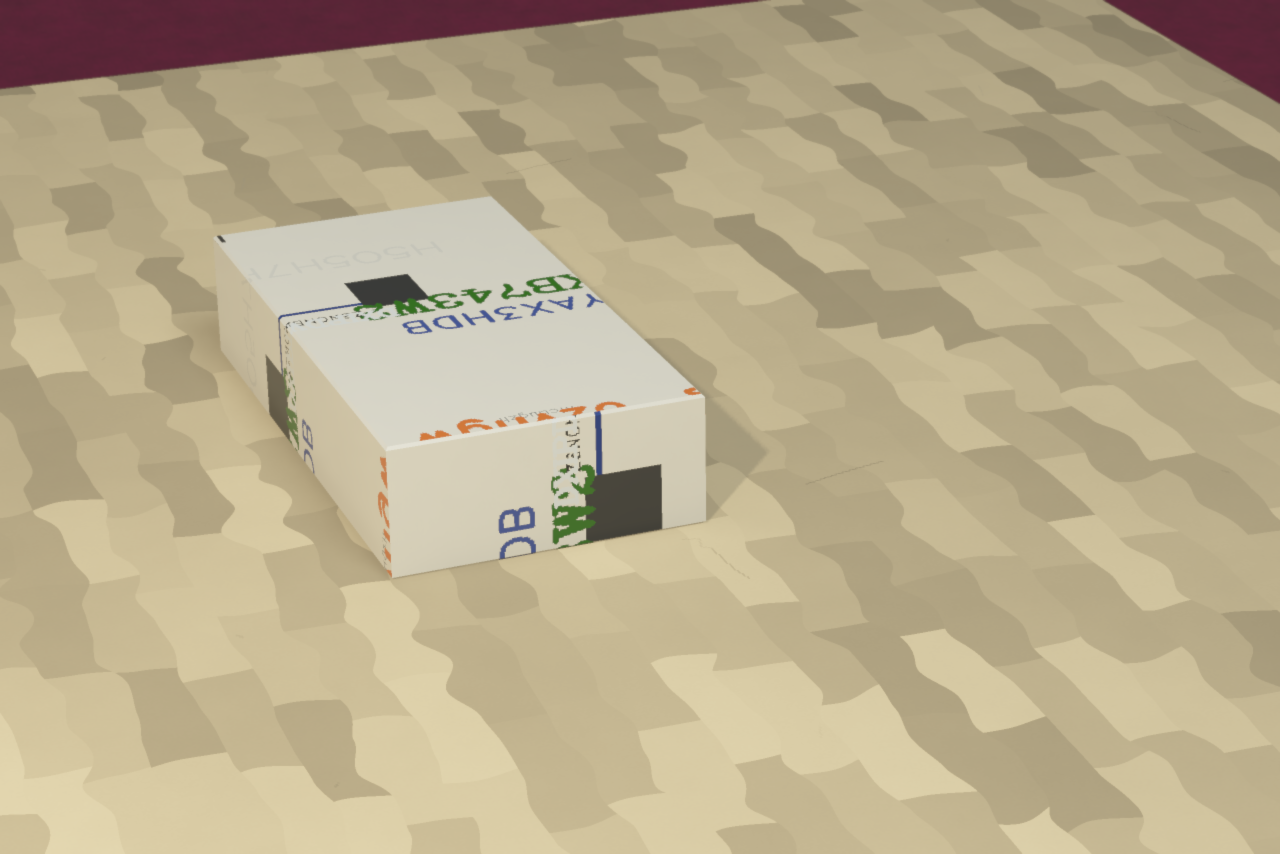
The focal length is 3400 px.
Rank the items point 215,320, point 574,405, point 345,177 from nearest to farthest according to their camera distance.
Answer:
point 574,405 → point 215,320 → point 345,177

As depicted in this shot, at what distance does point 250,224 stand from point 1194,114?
34.3 cm

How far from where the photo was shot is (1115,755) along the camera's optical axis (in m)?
0.787

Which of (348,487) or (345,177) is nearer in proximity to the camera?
(348,487)

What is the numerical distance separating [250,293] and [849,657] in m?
0.235

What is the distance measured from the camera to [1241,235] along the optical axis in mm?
1102

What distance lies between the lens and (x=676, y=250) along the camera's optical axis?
1.097 meters

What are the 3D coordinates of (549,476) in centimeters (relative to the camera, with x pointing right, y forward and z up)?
(-2.4, 88.4, -1.3)

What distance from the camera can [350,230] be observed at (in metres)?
1.010

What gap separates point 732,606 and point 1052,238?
0.286 m

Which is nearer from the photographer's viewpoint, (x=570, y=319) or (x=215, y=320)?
(x=570, y=319)

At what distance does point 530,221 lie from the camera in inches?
44.27

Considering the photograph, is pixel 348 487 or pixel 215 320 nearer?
pixel 348 487

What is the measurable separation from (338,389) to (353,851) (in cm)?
18.1

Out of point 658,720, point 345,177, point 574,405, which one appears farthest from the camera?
point 345,177

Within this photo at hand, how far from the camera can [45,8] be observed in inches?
185.07

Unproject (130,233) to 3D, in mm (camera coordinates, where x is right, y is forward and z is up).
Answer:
(-168, 1120, 64)

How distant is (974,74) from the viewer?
1.263 m

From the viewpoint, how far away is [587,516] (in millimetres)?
892

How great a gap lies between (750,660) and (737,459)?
0.397ft

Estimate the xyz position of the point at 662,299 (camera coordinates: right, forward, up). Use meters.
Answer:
(0.007, 1.058, 0.040)

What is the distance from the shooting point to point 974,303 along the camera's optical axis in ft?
3.447

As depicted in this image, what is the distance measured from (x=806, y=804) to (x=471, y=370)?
7.54 inches
